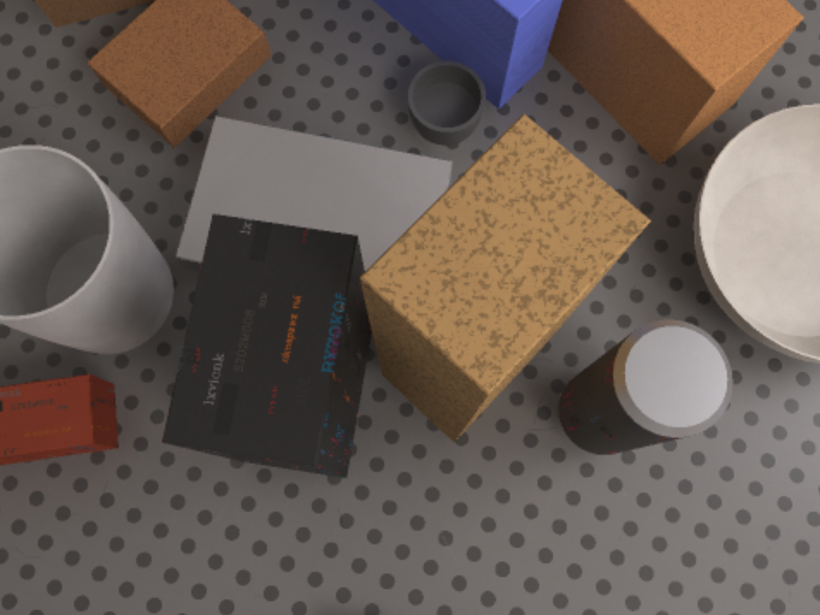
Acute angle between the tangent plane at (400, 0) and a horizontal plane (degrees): 90
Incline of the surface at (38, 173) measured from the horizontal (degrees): 89
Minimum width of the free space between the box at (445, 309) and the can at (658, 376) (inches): 1.0
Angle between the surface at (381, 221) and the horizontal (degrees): 0
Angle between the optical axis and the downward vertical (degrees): 15
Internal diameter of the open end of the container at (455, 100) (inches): 1.7
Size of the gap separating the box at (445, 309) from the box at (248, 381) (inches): 0.4
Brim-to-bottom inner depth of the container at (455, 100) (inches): 0.7
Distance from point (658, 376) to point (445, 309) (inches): 4.8
